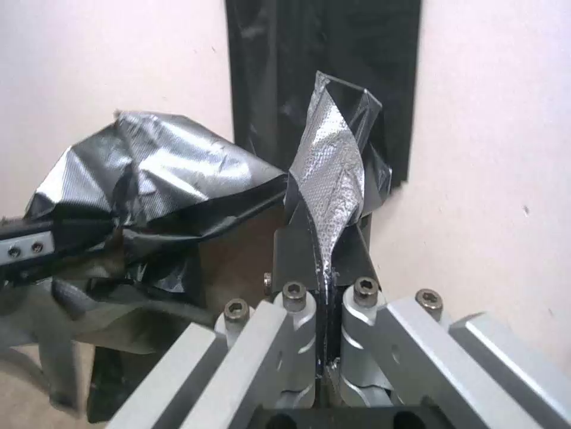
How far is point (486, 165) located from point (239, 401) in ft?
1.589

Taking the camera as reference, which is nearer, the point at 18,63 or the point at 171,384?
the point at 171,384

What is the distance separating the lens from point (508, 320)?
49.4cm

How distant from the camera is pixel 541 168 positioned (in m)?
0.403

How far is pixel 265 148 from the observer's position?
0.484 metres

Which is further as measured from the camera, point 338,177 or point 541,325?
point 541,325

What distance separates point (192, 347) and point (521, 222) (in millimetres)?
526

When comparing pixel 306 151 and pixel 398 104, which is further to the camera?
pixel 398 104

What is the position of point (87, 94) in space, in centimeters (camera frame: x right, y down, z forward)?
(-45.3, -20.5, 65.3)

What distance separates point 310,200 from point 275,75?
336mm

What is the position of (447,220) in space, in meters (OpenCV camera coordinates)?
(0.266, 0.007, 0.473)

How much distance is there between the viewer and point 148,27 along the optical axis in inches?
21.24

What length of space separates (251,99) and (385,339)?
1.453 ft

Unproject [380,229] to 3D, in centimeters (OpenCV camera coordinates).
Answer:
(16.9, 2.0, 51.8)

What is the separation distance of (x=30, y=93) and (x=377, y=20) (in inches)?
32.96

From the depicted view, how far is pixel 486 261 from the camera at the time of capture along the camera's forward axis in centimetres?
47.3

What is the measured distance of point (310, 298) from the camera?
97mm

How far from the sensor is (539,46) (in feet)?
1.182

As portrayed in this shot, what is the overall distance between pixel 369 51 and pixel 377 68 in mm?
22

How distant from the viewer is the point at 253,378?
0.219ft

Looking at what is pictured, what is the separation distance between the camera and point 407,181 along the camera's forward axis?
47.2 cm

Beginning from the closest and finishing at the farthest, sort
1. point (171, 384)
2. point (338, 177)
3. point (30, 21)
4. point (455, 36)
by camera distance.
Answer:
1. point (171, 384)
2. point (338, 177)
3. point (455, 36)
4. point (30, 21)

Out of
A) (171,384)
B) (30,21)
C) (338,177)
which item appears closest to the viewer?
(171,384)
